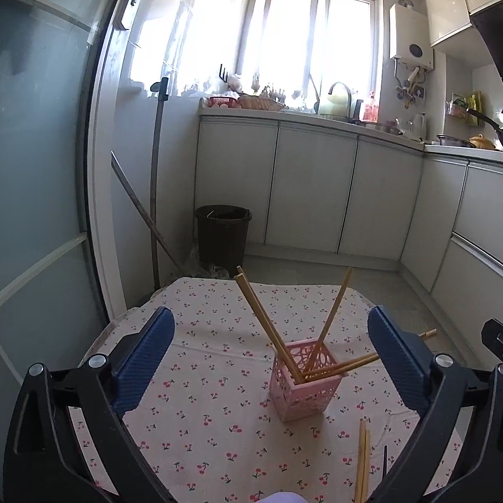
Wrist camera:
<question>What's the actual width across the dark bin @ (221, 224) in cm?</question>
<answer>21.8 centimetres</answer>
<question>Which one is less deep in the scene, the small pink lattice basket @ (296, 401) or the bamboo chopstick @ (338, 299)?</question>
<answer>The small pink lattice basket</answer>
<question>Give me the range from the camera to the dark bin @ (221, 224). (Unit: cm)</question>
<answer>101.7 centimetres</answer>
